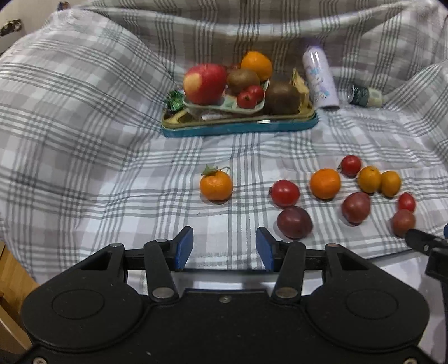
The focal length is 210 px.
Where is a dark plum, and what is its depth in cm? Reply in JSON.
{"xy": [294, 222], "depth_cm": 21.6}
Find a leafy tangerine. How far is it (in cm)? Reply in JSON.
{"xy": [216, 185], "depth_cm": 25.5}
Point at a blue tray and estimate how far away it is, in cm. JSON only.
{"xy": [241, 127], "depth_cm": 36.5}
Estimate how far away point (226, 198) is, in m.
0.27
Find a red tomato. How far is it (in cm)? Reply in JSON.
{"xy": [285, 193], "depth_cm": 24.9}
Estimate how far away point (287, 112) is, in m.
0.34
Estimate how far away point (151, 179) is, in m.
0.31
